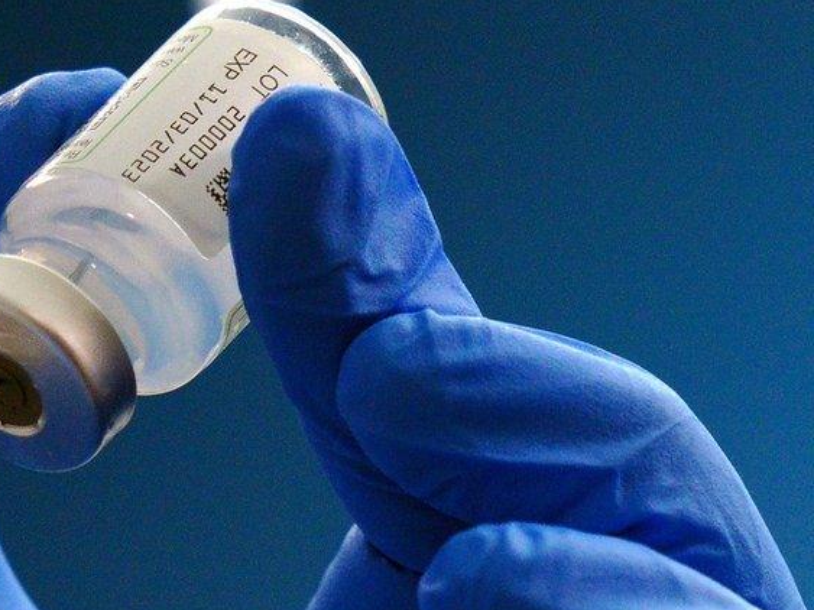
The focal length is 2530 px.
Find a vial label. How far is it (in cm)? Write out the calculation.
Location: (190, 120)
Endpoints: (132, 184), (271, 33)
Apparent size = √((271 - 132)² + (184 - 33)²) = 205 px
Actual size ≈ 1.9 cm
Depth = focal length · actual size / apparent size = 2530 · 1.9 / 205 = 23.4 cm
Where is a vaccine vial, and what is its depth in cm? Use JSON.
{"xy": [123, 242], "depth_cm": 23.2}
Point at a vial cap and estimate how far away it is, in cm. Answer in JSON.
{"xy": [28, 362], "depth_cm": 22.4}
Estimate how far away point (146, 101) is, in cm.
23.6
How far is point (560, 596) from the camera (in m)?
0.21
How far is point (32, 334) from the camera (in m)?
0.22
